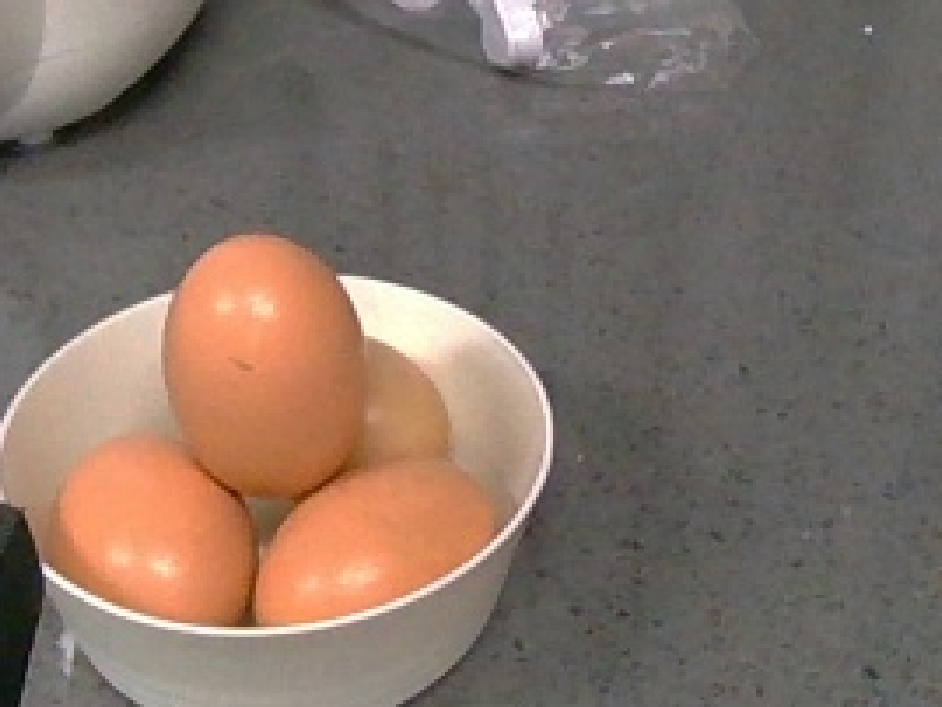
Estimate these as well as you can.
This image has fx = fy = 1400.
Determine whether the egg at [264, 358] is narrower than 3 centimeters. no
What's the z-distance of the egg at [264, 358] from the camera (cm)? 28.0
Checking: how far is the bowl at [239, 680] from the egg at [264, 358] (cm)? 6.3
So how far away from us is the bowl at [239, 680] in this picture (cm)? 27.0
